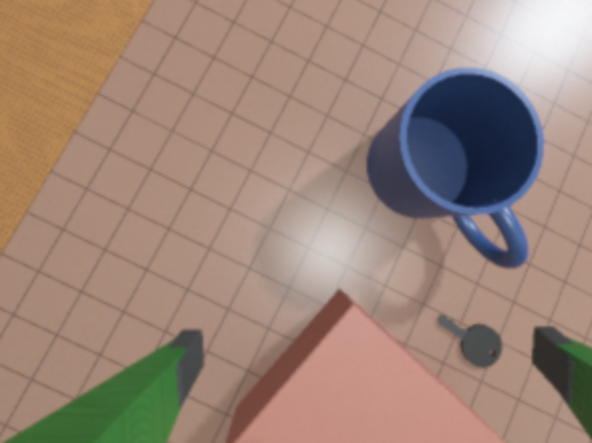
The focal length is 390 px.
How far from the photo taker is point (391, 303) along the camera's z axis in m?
0.25

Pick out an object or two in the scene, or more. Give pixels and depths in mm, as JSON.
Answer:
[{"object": "key", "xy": [476, 343], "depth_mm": 244}, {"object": "mug", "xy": [462, 158], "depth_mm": 244}]

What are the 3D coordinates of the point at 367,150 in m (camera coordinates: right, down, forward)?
(0.047, -0.048, 0.247)

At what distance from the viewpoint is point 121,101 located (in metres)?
0.25

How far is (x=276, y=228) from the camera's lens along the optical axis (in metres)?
0.25

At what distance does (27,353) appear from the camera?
0.802 feet

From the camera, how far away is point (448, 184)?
24.4cm

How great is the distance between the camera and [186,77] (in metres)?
0.25

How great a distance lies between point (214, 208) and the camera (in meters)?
0.25

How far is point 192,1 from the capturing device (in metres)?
0.25
